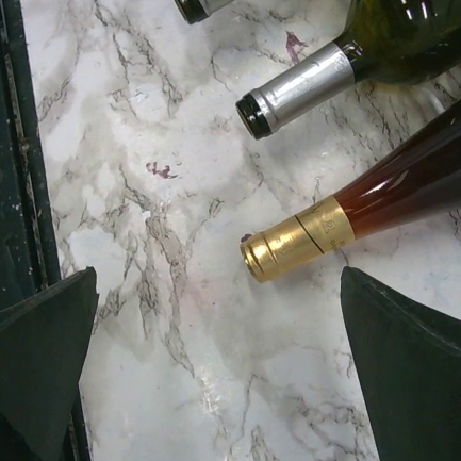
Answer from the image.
**To put the olive-green wine bottle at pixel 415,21 where the gold cap at pixel 320,229 is, should it go right or left in the photo?**
left

**Would the fingertips undershoot the level of the gold cap at pixel 320,229 were the gripper moved 10 cm forward along its axis?**
no

**Toward the gold cap at pixel 320,229 in the image: is the olive-green wine bottle moved up or down?**
down

**do the fingertips overshoot the olive-green wine bottle when the gripper goes 7 cm forward?**
no

